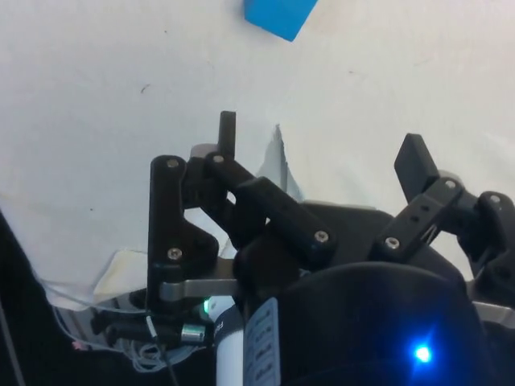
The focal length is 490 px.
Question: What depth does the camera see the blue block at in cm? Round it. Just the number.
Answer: 44

